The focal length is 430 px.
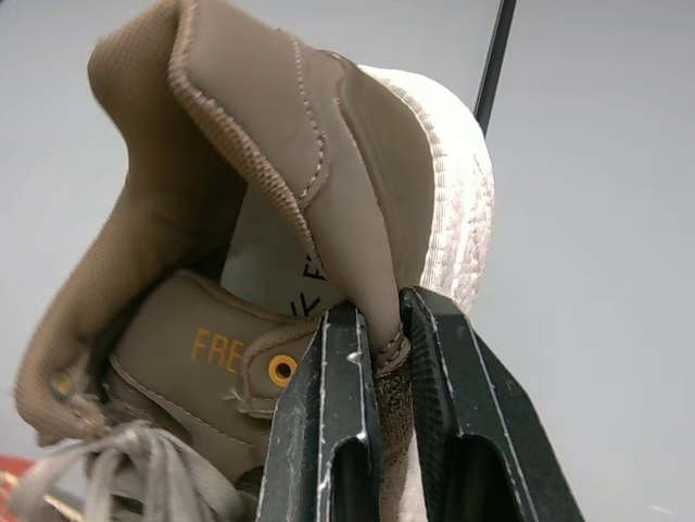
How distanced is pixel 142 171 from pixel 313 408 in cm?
7.6

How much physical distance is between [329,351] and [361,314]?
1.2 centimetres

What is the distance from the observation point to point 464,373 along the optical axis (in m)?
0.070

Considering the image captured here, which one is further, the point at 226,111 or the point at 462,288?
the point at 462,288

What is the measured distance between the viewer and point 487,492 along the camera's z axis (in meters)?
0.062

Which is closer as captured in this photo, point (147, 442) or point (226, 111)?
point (226, 111)

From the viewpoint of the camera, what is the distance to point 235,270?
0.419 feet

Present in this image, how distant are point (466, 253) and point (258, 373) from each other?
68 mm

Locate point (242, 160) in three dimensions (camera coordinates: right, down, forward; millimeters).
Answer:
(-18, -18, 74)

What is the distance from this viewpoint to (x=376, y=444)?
0.065 metres

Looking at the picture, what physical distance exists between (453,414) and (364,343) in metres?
0.019

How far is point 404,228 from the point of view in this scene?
0.102 meters

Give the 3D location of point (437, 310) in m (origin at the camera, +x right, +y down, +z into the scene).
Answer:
(0.017, 0.009, 0.083)

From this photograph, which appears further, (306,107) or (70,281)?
(70,281)

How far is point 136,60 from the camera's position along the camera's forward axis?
79mm

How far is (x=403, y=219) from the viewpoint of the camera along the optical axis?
0.102 metres

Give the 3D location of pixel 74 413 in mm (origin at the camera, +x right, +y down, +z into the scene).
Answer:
(-74, 41, 114)

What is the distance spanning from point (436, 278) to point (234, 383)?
0.061 metres

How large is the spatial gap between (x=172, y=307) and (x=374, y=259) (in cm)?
7.0

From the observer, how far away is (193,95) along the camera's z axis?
67 mm

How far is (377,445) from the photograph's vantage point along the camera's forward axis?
0.065 metres
